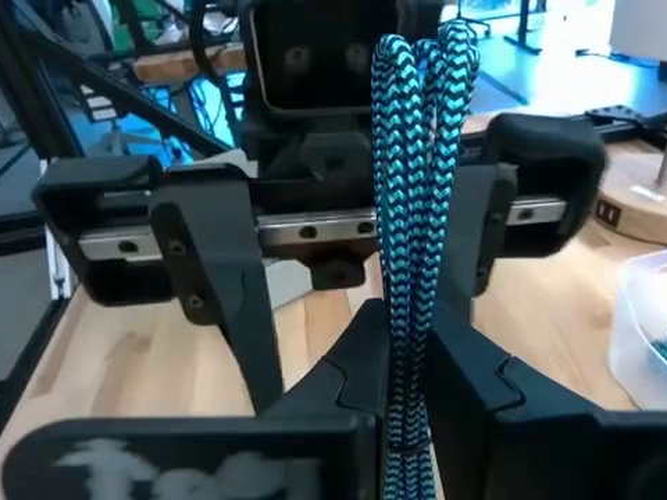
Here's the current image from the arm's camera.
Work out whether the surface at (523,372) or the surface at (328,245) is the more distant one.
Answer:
the surface at (328,245)
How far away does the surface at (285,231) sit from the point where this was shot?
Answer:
roughly 15.7 cm
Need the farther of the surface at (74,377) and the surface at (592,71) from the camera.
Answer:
the surface at (592,71)
